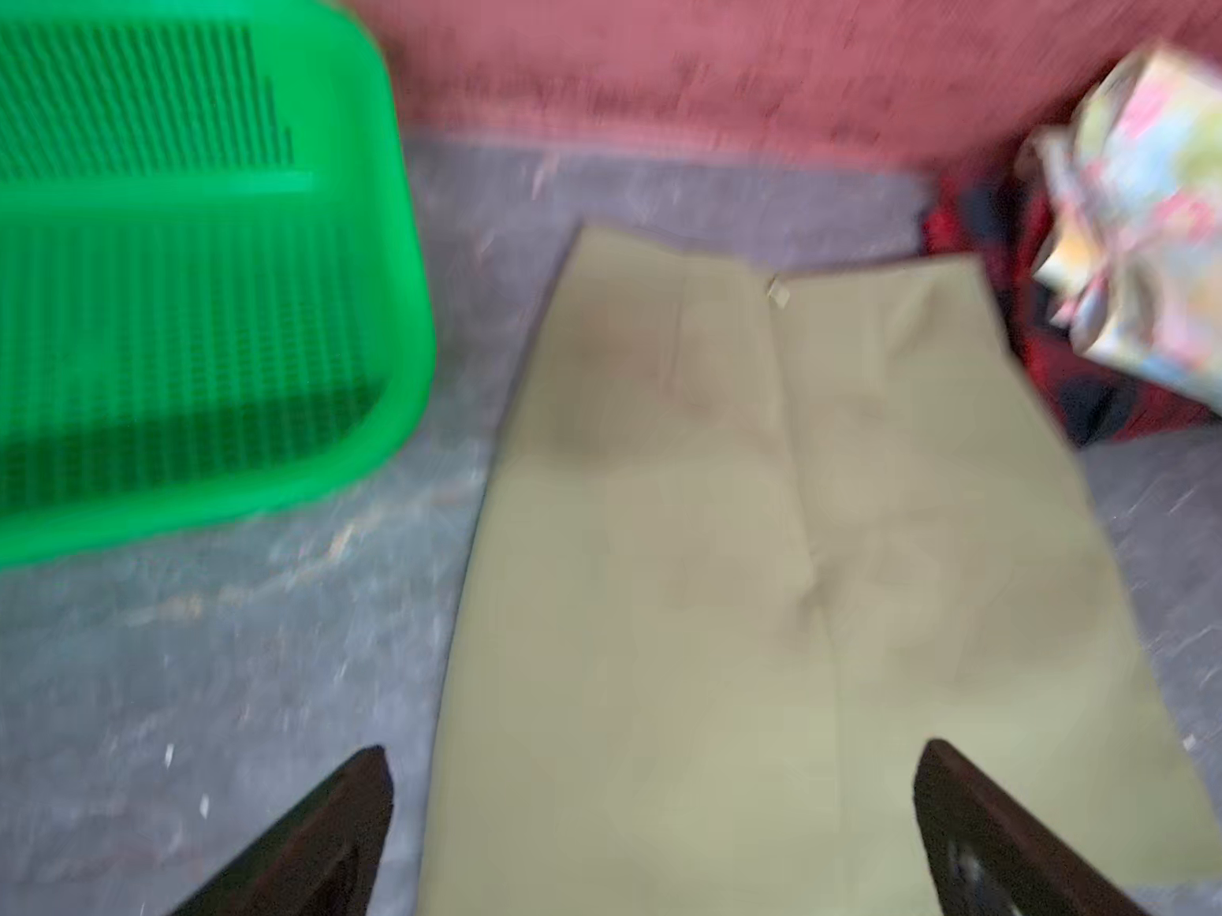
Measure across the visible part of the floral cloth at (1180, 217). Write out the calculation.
True span ~ 22.9 cm
Edge pixels: (1167, 386), (1194, 59)
Apparent span = sqrt((1194 - 1167)**2 + (386 - 59)**2) = 328 px
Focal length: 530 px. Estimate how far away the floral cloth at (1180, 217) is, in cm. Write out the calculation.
Depth = focal length * true span / apparent span = 530 * 22.9 / 328 = 37.0 cm
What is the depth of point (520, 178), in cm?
39.0
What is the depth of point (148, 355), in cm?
30.2
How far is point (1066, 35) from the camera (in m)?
0.39
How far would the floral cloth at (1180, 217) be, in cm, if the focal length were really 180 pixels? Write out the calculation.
Depth = focal length * true span / apparent span = 180 * 22.9 / 328 = 12.6 cm
